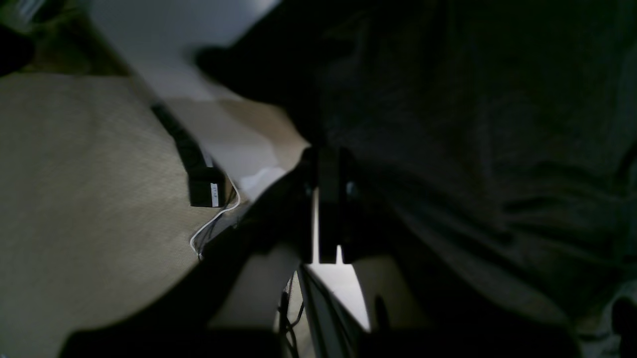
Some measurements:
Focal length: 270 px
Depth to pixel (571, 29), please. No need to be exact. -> 18 centimetres
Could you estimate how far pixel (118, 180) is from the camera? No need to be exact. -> 83 centimetres
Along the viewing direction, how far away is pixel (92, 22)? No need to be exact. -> 12 centimetres
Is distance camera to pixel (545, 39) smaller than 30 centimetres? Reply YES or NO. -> YES
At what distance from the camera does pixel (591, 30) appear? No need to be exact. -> 18 centimetres
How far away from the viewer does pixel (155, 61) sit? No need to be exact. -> 13 centimetres
